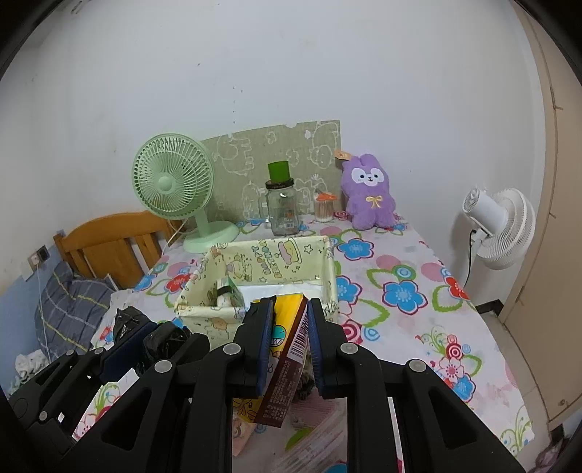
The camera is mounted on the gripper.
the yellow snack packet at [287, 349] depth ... 10 cm
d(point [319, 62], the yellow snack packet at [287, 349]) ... 68 cm
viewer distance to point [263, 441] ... 17 cm
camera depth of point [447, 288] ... 33 cm
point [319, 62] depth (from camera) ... 46 cm
